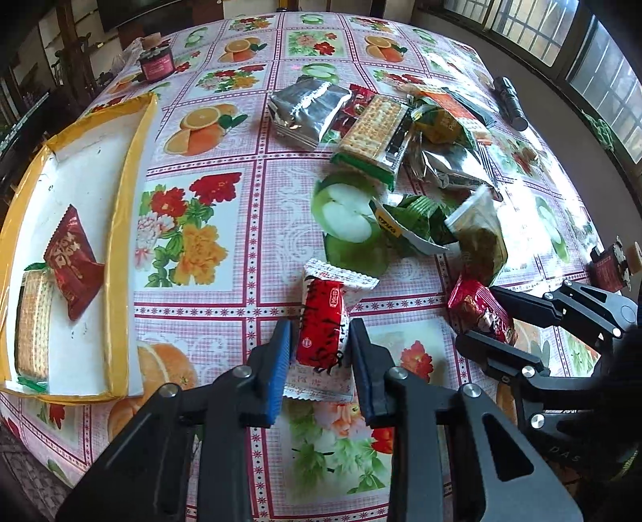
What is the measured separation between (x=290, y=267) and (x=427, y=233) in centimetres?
8.0

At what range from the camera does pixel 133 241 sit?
0.432 feet

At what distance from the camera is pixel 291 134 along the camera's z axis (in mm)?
178

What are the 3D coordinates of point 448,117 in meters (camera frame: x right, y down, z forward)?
(0.104, -0.119, 0.152)

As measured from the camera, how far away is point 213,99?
0.707 ft

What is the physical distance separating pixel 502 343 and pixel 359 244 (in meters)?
0.102

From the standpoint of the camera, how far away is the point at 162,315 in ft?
0.398

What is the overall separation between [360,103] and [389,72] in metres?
0.175

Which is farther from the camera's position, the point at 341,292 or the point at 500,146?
the point at 500,146

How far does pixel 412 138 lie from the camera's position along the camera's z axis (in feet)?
0.549

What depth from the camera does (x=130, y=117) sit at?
0.181 m

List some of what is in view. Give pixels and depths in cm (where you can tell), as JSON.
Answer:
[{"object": "yellow-rimmed white tray", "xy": [120, 209], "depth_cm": 11.4}, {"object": "dark red packet", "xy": [72, 261]}, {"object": "small jar", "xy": [155, 64]}, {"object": "cracker pack", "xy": [32, 321]}, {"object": "black flashlight", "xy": [510, 102]}]

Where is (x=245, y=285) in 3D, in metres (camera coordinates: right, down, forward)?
(-0.041, 0.011, 0.134)

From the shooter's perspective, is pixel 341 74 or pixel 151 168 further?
pixel 341 74

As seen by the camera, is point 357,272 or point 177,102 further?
point 177,102

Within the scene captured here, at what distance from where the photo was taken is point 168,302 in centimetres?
12.5

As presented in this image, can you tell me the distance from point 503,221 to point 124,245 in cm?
29.3

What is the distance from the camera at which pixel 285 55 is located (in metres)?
0.276
